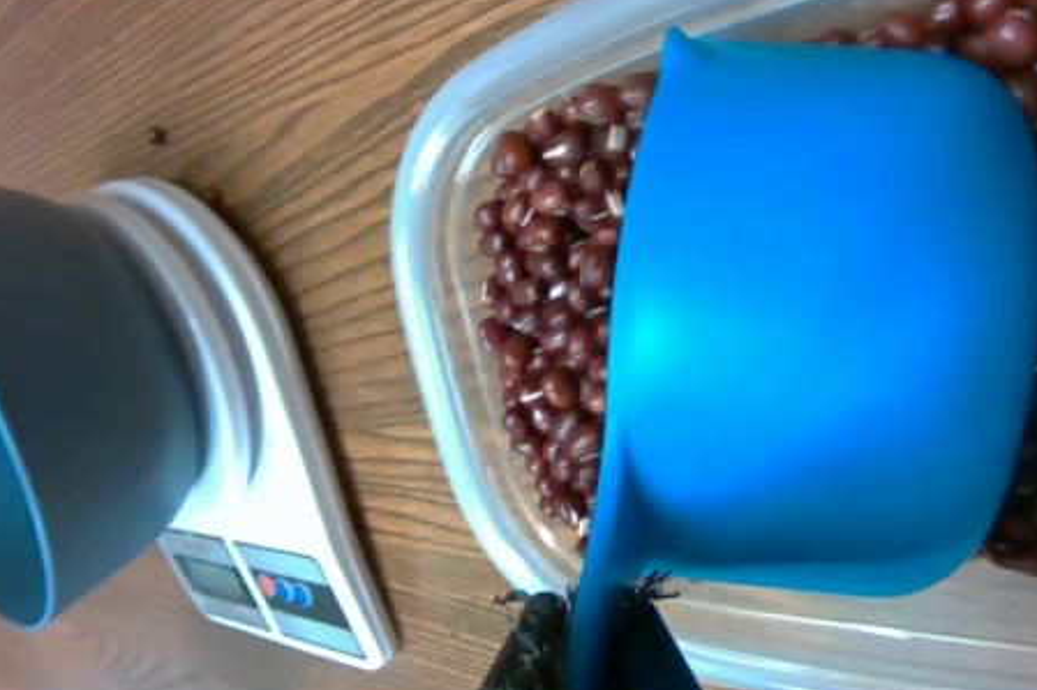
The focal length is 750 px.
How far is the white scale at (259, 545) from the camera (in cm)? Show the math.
Physical size ≈ 21.6 cm
Edge pixels: (136, 179), (296, 646)
Apparent size = √((296 − 136)² + (646 − 179)²) = 494 px
Depth = focal length × physical size ÷ apparent size = 750 × 21.6 ÷ 494 = 32.8 cm
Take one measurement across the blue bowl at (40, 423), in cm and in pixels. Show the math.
Physical size ≈ 15.2 cm
Edge pixels: (40, 199), (40, 626)
Apparent size = 626 − 199 = 427 px
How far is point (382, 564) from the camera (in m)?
0.317
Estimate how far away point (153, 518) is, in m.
0.268
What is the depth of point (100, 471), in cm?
23.4
